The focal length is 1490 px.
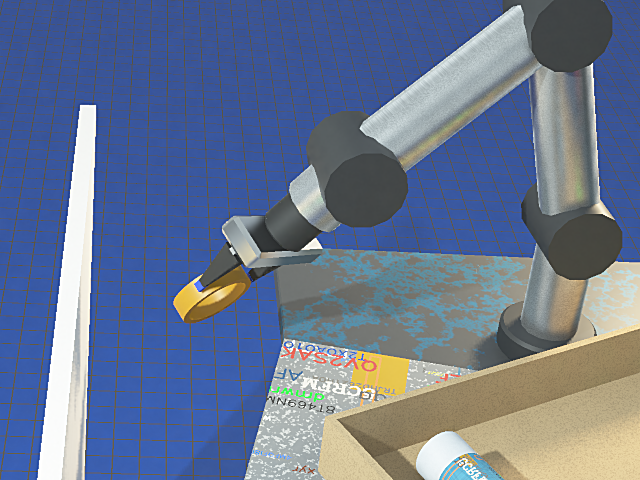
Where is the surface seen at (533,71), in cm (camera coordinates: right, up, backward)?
(23.4, 18.5, -163.7)

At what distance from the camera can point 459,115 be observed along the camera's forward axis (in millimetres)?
1619

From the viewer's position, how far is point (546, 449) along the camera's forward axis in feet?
5.59

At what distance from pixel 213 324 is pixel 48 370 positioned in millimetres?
368

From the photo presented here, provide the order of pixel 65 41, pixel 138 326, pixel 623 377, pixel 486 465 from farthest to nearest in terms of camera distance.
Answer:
pixel 65 41 > pixel 138 326 > pixel 623 377 > pixel 486 465

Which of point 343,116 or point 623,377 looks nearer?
point 343,116

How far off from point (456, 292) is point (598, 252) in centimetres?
26.7

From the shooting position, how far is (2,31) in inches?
165.28

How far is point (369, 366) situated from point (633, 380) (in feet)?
1.07

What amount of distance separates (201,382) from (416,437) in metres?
1.26

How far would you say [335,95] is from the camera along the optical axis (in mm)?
4069

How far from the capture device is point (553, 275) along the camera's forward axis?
179.7 centimetres

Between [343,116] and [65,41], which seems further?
[65,41]

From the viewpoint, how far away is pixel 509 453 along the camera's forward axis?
1690mm

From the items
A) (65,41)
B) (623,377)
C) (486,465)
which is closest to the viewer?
(486,465)

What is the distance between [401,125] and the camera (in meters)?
1.61

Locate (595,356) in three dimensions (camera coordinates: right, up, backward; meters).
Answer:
(0.330, -0.139, -1.789)

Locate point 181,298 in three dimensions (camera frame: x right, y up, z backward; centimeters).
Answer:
(-15.9, -6.7, -171.7)

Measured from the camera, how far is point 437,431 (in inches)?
66.80

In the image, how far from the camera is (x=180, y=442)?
8.955 ft

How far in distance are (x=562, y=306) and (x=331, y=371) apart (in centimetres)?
29.2

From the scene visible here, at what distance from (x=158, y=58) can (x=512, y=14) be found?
2.63 meters

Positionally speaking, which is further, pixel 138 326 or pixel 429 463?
pixel 138 326
